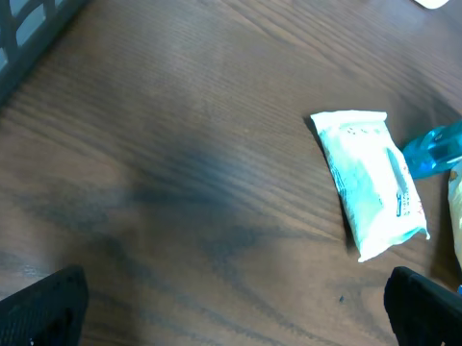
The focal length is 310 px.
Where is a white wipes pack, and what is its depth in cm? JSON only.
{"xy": [370, 171], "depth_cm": 23.8}
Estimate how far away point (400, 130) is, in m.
0.32
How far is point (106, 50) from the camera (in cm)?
22.4
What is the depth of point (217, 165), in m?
0.23
